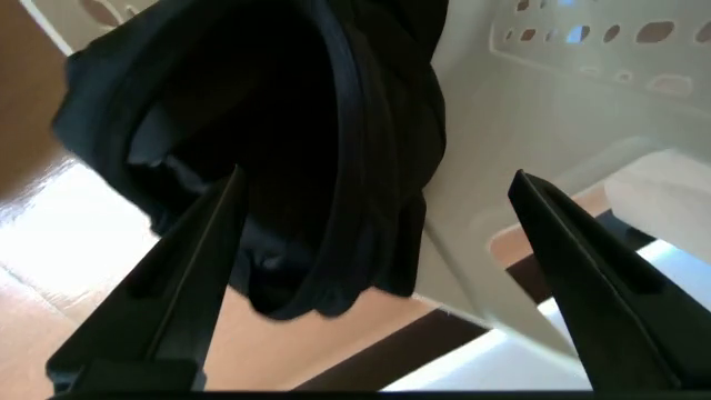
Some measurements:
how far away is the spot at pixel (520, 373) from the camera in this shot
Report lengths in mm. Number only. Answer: 441
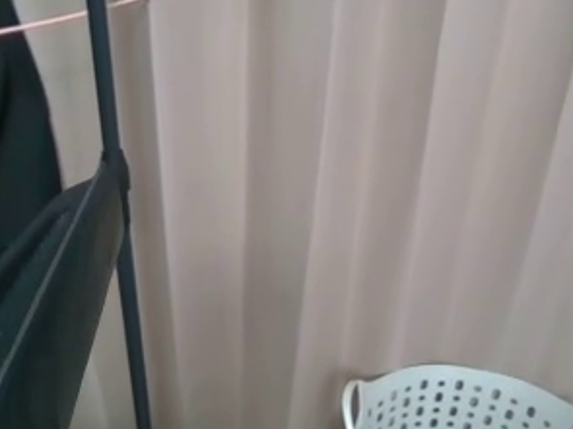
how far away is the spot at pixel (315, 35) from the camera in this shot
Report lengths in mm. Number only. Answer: 855
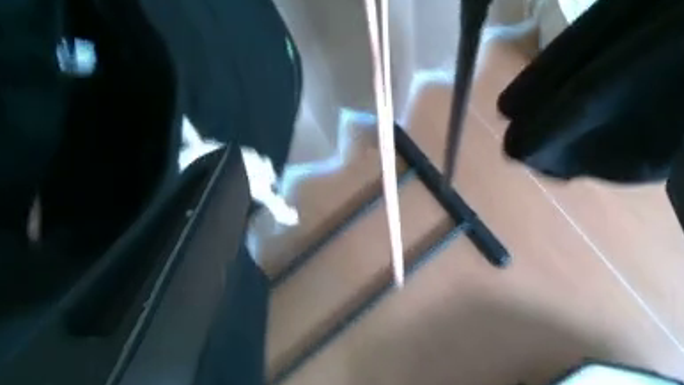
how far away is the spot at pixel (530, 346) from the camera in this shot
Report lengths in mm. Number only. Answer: 1183
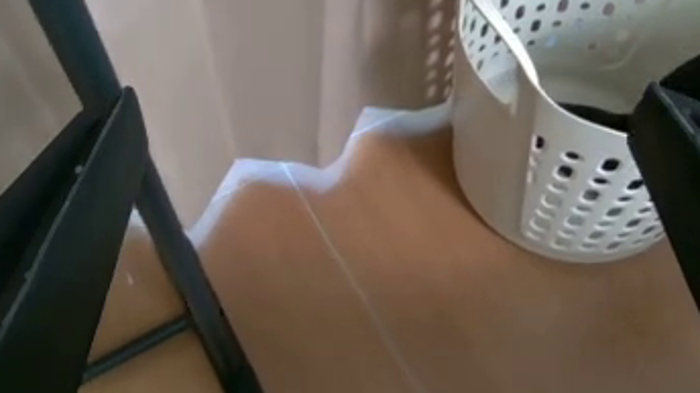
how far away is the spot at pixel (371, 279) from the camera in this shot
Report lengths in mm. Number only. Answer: 880
